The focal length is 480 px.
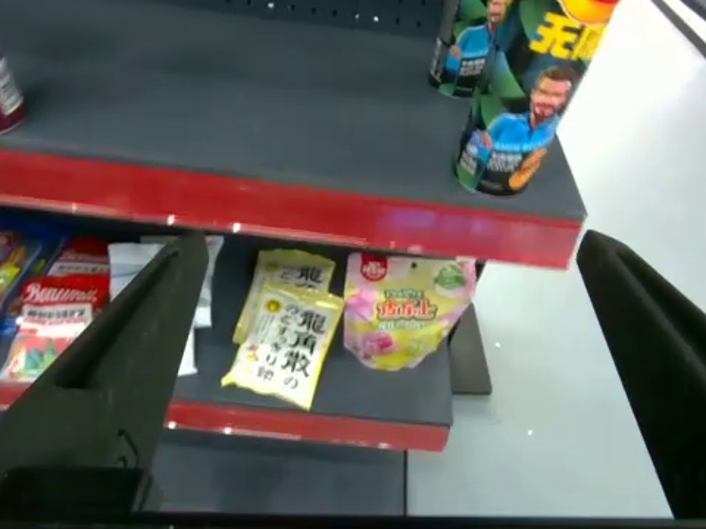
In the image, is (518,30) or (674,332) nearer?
(674,332)

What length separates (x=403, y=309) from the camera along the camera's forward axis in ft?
2.193

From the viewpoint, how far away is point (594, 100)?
242.6cm

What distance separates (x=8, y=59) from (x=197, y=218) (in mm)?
258

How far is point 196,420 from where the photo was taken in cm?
71.7

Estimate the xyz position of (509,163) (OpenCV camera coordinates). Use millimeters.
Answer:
(119, -77, 361)

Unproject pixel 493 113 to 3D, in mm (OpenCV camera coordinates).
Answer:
(100, -108, 339)

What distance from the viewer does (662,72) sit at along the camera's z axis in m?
2.705

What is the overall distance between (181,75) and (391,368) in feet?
1.793

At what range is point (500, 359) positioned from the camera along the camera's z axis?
4.869 feet

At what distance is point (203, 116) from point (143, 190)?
3.52 inches

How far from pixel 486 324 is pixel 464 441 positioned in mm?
407

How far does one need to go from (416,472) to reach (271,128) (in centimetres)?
109.4

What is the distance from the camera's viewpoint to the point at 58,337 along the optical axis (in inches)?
26.87

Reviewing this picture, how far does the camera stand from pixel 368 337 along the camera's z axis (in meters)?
0.744

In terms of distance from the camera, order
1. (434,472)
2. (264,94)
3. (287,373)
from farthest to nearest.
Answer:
(434,472), (287,373), (264,94)

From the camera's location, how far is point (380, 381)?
2.558 feet

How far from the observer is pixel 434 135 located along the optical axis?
434mm

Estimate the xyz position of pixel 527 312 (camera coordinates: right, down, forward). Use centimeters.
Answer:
(58.9, 16.1, 160.4)

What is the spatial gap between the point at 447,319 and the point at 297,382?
0.244m

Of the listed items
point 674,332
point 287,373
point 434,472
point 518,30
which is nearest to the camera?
point 674,332

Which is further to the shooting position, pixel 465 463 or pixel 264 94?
pixel 465 463

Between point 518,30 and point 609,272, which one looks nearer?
point 609,272
